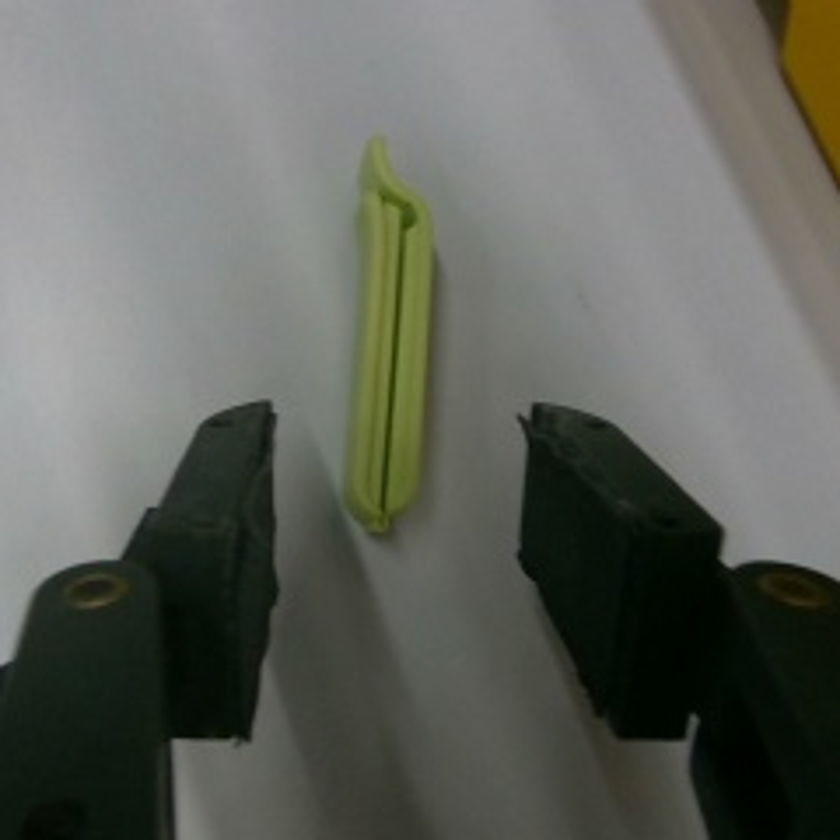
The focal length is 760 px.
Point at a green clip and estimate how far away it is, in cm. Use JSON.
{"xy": [390, 334], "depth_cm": 12.5}
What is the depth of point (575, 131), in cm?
15.3
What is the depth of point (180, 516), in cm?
7.4
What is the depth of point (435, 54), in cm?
15.2
